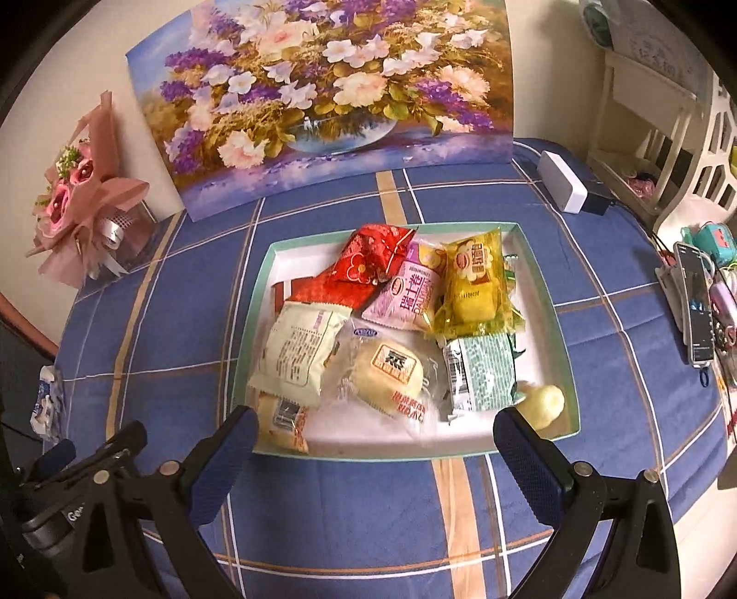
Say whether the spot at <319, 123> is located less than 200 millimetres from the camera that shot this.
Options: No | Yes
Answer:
No
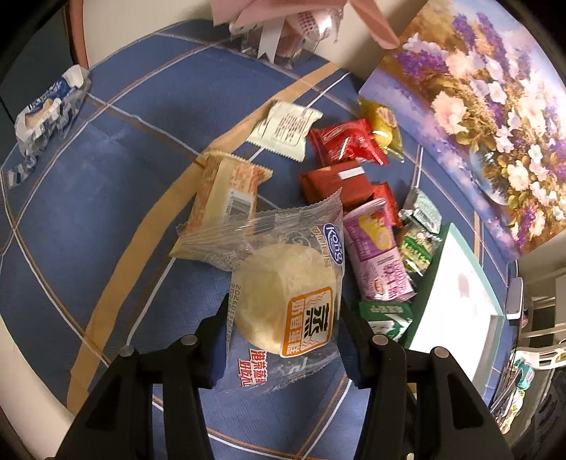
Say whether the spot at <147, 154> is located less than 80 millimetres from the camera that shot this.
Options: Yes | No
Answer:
No
